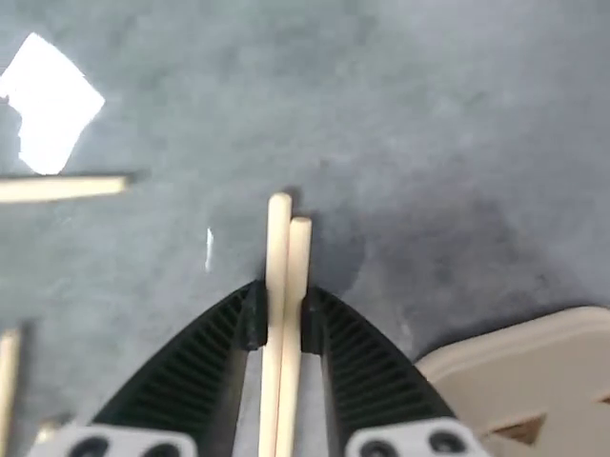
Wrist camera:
Say the depth of point (49, 56). Reply in plain English.
9.8 centimetres.

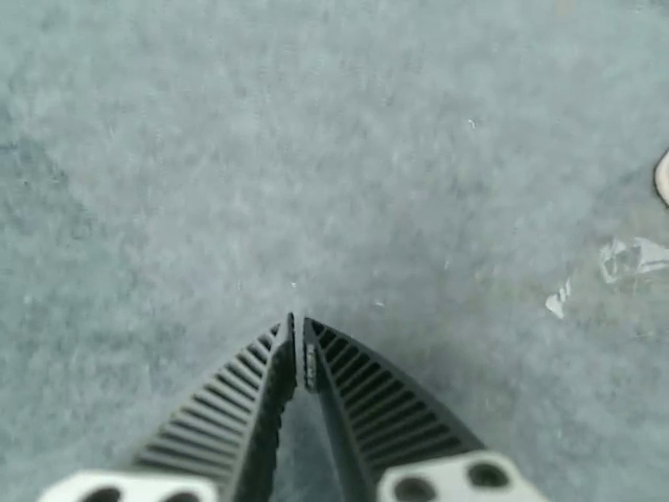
Say the depth of point (68, 163). Reply in plain English.
18.5 centimetres.

